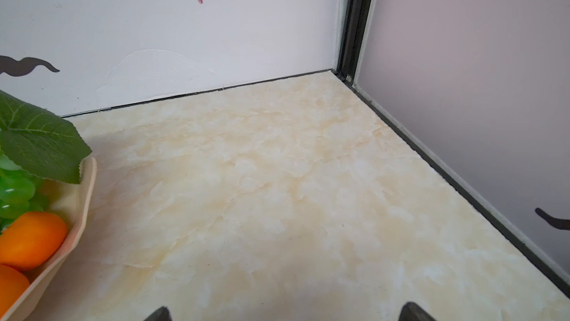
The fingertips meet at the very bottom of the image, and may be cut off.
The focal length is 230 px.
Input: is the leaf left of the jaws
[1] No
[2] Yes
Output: 2
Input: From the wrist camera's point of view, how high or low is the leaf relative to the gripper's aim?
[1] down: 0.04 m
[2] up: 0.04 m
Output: 2
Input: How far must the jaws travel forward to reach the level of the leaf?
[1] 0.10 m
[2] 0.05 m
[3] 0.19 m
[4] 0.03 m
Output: 1
